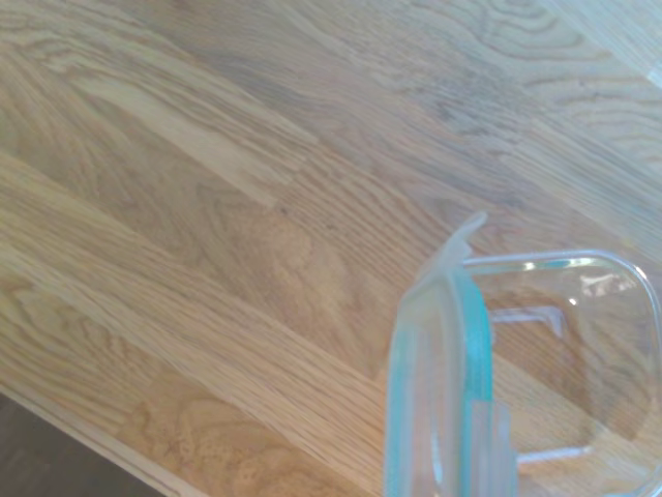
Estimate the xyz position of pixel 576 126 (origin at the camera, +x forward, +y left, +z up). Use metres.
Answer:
(0.384, -0.145, 0.077)

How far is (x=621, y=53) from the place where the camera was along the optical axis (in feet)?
1.298

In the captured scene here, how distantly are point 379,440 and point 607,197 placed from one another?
0.659 ft

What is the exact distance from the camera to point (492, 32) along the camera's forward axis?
1.262 ft

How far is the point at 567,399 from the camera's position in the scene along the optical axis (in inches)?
14.16

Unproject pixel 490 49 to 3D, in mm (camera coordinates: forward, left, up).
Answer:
(383, -92, 125)

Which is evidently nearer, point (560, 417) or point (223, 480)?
point (223, 480)

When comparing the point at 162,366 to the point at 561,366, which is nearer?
the point at 162,366

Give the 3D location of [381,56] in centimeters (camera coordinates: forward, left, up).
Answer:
(37.2, -2.5, 11.7)

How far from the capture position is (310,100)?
0.362 meters

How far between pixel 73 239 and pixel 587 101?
31.2 cm

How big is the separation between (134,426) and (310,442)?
0.093 meters

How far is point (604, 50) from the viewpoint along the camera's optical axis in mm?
394

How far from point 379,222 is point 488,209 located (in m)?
0.067

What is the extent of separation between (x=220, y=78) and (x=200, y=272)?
11.2 centimetres

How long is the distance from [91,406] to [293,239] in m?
0.137

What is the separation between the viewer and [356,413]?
34.3 cm

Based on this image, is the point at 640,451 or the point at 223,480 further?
the point at 640,451

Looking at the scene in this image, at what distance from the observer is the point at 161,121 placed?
1.140 ft

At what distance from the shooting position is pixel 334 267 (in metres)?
0.351

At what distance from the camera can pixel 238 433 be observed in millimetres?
333
